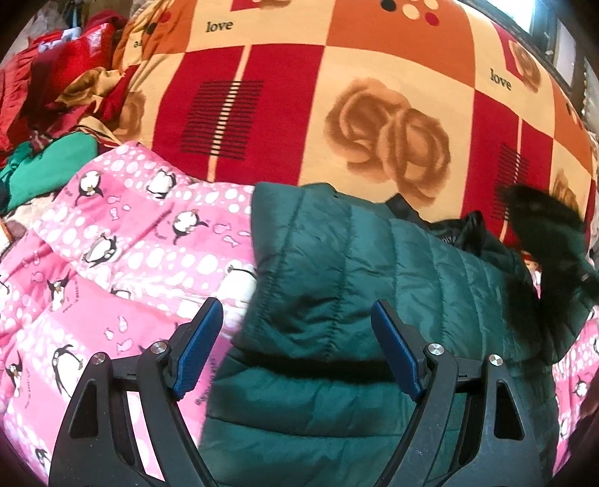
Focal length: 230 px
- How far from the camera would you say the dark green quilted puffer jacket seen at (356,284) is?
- 16.6 cm
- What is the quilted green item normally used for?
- It is worn to keep a person warm in cold weather.
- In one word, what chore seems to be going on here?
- Folding
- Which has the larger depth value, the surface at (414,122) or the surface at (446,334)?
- the surface at (414,122)
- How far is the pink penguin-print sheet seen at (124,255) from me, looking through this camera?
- 20.2 cm
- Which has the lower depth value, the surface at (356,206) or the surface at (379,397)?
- the surface at (379,397)
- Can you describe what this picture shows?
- A gripper with blue pads is held over a dark green quilted jacket lying on a pink penguin-print sheet, with a patterned rose blanket and a pile of clothes behind it.
